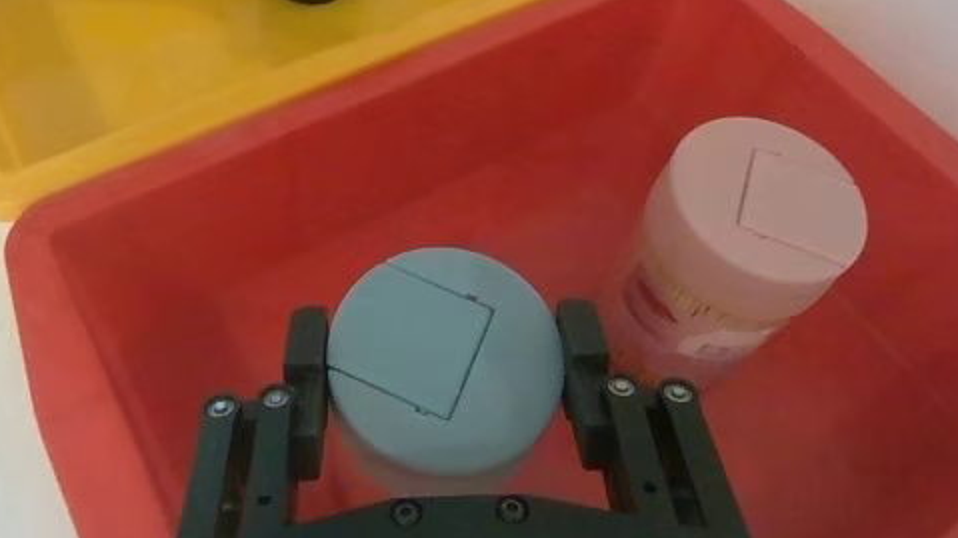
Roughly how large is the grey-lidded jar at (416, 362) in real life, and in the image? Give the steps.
Actual span ≈ 4.8 cm
Edges: (329, 362), (563, 362)
Span in the image = 563 - 329 = 234 px
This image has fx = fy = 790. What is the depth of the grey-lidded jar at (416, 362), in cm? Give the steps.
Distance from the camera = focal length × actual span / span in the image = 790 × 4.8 / 234 = 16.2 cm
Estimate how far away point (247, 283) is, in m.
0.257
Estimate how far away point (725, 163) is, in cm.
20.2
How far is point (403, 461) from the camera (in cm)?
15.4
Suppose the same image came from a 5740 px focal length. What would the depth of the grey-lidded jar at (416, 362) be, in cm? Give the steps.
Distance from the camera = focal length × actual span / span in the image = 5740 × 4.8 / 234 = 117.7 cm
